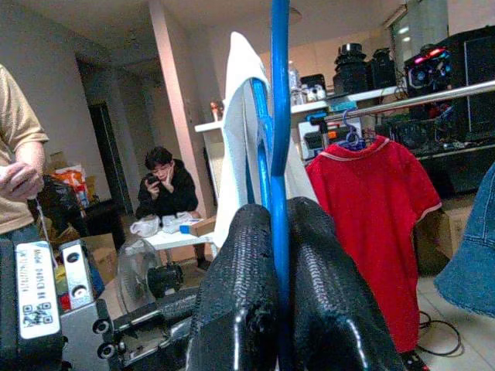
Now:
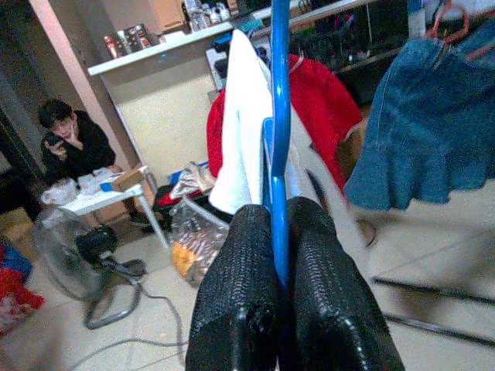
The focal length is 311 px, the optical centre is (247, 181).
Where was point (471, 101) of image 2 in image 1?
out of view
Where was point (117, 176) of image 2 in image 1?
[195, 221]
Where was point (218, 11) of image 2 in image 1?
[315, 92]
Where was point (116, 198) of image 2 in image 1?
[190, 241]
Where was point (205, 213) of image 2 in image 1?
hidden
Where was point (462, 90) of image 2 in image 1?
out of view
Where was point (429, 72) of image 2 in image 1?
out of view
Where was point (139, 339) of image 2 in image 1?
out of view
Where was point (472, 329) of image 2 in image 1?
out of view
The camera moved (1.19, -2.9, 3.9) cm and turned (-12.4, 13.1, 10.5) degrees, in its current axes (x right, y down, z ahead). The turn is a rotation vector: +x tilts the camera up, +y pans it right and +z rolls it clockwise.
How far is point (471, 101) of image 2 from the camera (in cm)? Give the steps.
Match in image 1: out of view, so can't triangulate
Estimated depth ~ 60.5 cm
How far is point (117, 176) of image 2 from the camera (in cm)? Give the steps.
Match in image 1: (195, 221)
Lens distortion: small
Corrected for the turn = (195, 221) rotated by (12.4, -13.1, -10.5) degrees = (121, 170)
Shift in y = 170 - 176 = -6 px, too small to triangulate
Estimated depth ~ 152.9 cm
